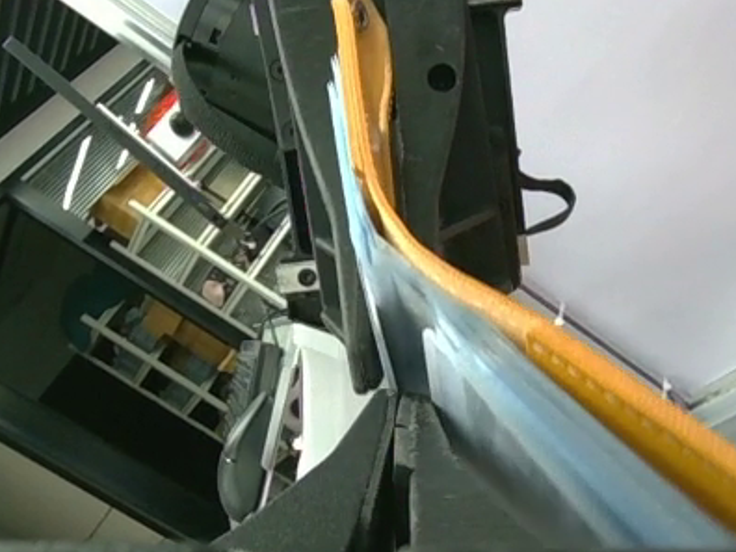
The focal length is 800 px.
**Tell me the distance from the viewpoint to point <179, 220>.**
About 4524 mm

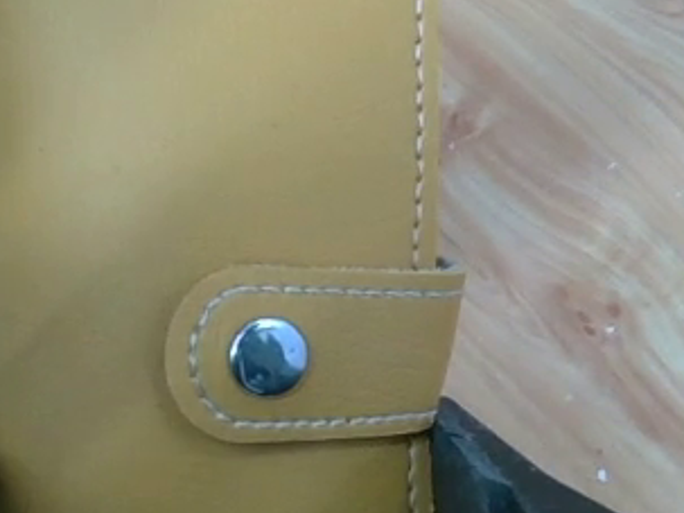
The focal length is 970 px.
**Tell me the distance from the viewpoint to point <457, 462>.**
About 120 mm

